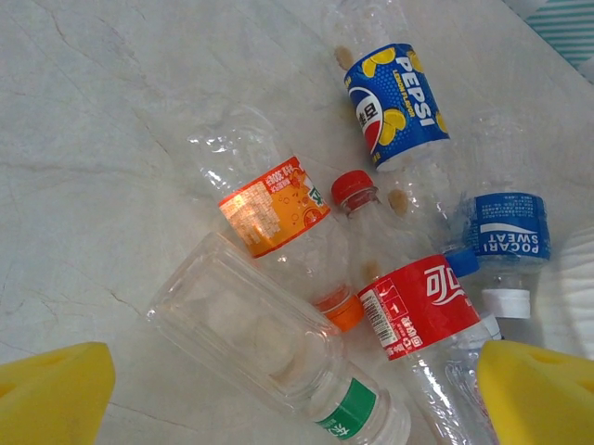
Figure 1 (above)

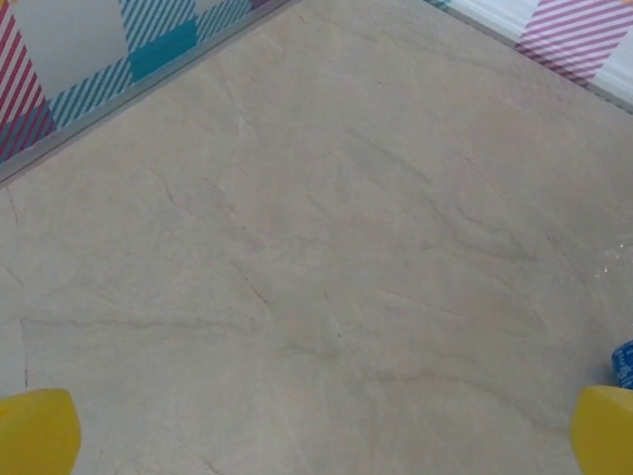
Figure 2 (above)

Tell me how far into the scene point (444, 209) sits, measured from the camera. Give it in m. 0.385
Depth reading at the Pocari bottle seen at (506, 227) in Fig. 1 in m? 0.254
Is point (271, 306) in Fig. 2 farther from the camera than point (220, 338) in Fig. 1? Yep.
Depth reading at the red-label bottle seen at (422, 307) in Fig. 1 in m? 0.206
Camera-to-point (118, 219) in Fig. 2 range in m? 0.337
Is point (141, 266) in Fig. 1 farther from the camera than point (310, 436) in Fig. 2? Nope.
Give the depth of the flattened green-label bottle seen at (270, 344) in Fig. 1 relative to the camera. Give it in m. 0.190
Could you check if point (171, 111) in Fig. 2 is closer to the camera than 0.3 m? Nope.
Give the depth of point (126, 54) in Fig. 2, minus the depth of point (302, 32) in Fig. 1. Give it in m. 0.133
